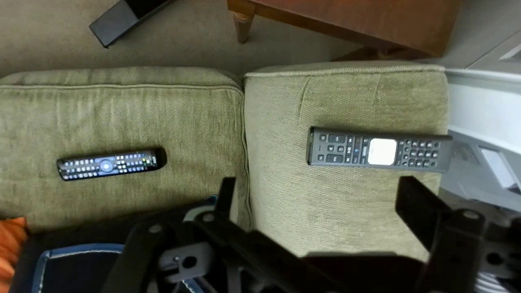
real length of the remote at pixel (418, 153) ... 18.5 cm
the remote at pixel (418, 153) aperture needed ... 4.3 cm
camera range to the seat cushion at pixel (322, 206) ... 44.4 cm
